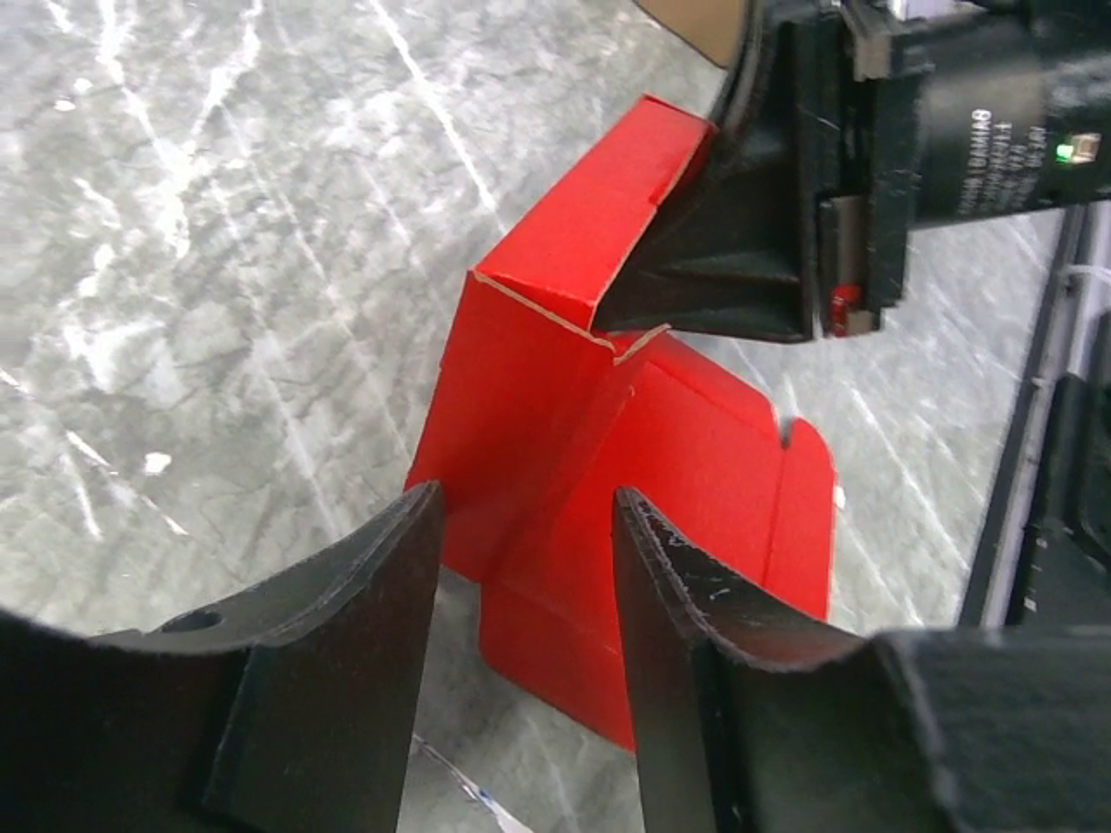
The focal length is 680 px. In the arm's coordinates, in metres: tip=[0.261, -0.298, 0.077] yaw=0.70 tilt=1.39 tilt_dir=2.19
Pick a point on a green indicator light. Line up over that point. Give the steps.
Green indicator light: pixel (1063, 151)
Going straight down, the gripper lands at: (526, 501)
Error right in the picture: about 0.112 m
Error up in the picture: about 0.085 m
Picture right, in the arm's axes = (cos(yaw), sin(yaw)) = (cos(0.70), sin(0.70)) = (0.765, 0.644)
Picture up, in the arm's axes = (-sin(yaw), cos(yaw)) = (-0.644, 0.765)
Move = error right * picture right + error up * picture up = 0.112 * (0.765, 0.644) + 0.085 * (-0.644, 0.765) = (0.031, 0.137) m
Goal = tip + move = (0.261, -0.298) + (0.031, 0.137) = (0.292, -0.161) m
Length of the move = sqrt(0.031^2 + 0.137^2) = 0.140 m
Lined up before moving (within 0.02 m)? 0.140 >= 0.02, so no
